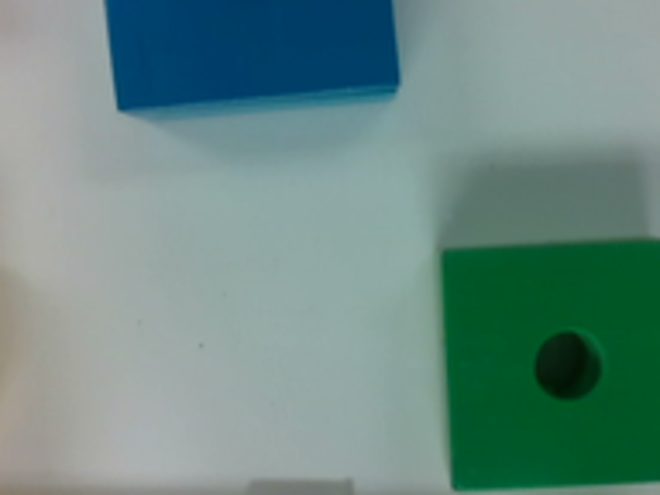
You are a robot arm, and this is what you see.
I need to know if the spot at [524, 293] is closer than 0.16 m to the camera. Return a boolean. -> false
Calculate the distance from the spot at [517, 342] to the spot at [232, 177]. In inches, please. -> 3.5 in
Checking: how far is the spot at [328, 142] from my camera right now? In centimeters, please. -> 28.7 cm
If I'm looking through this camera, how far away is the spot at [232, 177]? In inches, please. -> 11.3 in
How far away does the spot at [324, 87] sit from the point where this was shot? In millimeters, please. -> 257 mm
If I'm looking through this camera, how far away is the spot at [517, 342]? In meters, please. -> 0.256 m
